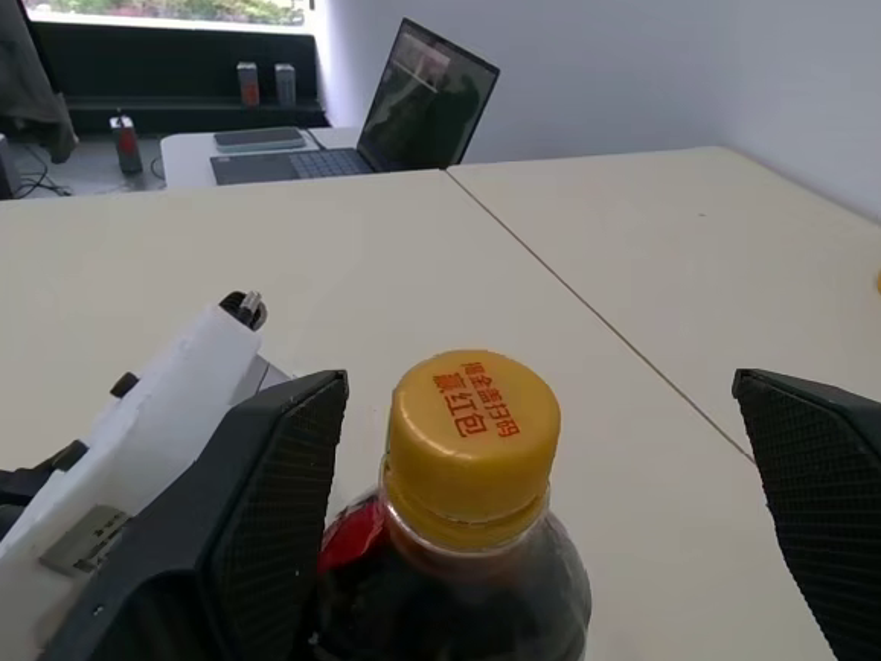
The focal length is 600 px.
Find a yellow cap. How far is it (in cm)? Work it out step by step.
Pixel: (473, 416)
Endpoints: (457, 547), (485, 353)
Apparent size = sqrt((485 - 457)**2 + (547 - 353)**2) = 196 px
True size ~ 2.8 cm
Distance = focal length * true size / apparent size = 600 * 2.8 / 196 = 8.6 cm
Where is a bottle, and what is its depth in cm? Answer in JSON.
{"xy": [451, 594], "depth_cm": 9.0}
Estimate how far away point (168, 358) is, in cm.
10.4
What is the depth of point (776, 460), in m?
0.09
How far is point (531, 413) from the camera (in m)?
0.08
